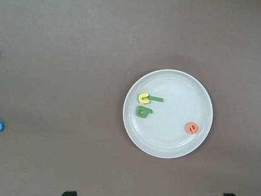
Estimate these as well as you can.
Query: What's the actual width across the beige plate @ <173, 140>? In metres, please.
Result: 0.199 m
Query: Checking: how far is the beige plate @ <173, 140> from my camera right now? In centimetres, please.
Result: 56.9 cm
